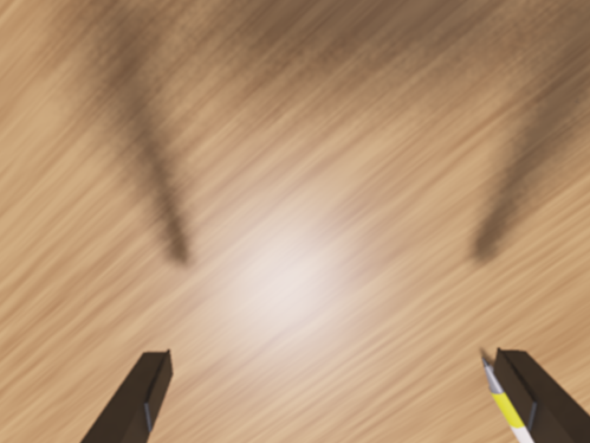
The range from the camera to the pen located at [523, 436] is 180 mm.
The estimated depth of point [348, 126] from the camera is 149 mm.
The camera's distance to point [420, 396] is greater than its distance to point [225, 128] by 34 mm.
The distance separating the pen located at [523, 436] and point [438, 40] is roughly 151 mm.
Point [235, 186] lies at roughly 156 mm from the camera.
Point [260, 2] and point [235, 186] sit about 57 mm from each other.
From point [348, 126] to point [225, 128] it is 40 mm.
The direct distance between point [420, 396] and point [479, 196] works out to 83 mm.
